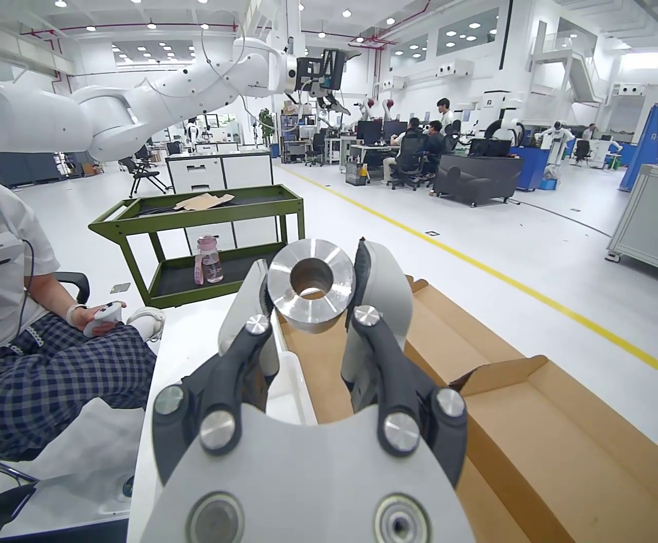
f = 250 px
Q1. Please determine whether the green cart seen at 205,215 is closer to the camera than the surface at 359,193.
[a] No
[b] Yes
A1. [b]

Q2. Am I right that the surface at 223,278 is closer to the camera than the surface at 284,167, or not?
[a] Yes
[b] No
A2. [a]

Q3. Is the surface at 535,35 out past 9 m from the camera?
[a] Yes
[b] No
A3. [b]

